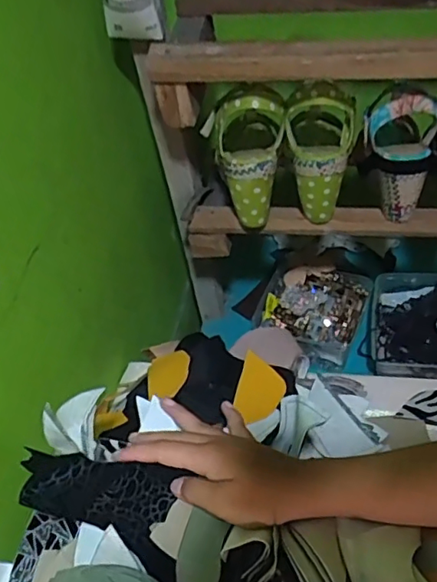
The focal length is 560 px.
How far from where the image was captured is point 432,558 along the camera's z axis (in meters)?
0.355

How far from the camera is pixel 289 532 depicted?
1.206 feet

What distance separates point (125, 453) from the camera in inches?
16.04

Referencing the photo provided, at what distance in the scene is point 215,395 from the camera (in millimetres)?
514

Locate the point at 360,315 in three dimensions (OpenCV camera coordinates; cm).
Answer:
(22.6, 4.2, 87.1)

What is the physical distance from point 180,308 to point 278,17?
1.422 ft

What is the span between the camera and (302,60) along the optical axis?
594 mm

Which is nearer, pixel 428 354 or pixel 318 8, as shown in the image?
pixel 318 8

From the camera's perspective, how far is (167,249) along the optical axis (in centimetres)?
90.3

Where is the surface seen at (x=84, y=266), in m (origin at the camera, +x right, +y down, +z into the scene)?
(-0.144, -0.021, 0.647)

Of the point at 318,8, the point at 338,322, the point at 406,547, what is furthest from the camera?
the point at 338,322

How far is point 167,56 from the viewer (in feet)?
2.058

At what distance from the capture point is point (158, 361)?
0.595 meters

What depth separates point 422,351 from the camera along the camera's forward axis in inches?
30.84

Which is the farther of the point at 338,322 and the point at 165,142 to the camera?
the point at 338,322

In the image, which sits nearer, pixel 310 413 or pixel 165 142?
pixel 310 413

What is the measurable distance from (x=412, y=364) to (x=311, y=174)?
30.0cm

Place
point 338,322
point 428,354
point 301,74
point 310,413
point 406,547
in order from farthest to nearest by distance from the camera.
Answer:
point 338,322 → point 428,354 → point 301,74 → point 310,413 → point 406,547

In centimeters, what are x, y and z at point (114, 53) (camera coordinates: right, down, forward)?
(-11.1, -25.6, 70.3)

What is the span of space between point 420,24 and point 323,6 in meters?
0.116

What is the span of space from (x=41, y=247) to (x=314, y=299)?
449 mm

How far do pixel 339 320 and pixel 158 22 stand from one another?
460 mm

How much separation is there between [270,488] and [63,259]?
1.100 feet
